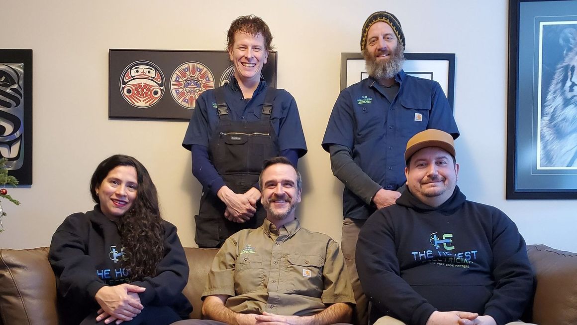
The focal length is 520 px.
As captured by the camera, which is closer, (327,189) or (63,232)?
(63,232)

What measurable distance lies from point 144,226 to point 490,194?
2.11 meters

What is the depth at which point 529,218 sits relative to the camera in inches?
127

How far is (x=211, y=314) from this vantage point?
240 centimetres

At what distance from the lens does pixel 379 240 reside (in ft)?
7.65

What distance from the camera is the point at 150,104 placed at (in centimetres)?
332

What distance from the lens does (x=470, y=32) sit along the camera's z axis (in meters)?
3.27

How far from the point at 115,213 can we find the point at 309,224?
1295mm

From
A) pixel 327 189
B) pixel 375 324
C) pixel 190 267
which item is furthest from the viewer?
pixel 327 189

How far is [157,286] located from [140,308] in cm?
11

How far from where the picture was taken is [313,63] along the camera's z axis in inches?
130

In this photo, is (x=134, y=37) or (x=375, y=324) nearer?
(x=375, y=324)

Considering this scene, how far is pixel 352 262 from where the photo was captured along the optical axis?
9.64 ft

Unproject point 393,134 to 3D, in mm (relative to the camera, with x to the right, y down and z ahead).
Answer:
(577, -155, 2859)

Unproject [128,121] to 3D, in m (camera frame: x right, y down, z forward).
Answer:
(-1.03, -0.27, 3.35)

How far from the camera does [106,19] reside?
3375 millimetres

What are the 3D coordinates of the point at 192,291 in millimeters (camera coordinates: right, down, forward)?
(-508, 685, 2752)

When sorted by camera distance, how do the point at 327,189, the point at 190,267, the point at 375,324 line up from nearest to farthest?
the point at 375,324 < the point at 190,267 < the point at 327,189

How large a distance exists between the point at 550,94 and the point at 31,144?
3.29 metres

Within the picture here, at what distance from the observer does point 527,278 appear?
2.22 meters

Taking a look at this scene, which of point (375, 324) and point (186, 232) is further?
point (186, 232)

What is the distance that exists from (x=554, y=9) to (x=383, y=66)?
3.98ft

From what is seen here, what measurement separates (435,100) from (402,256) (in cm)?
104
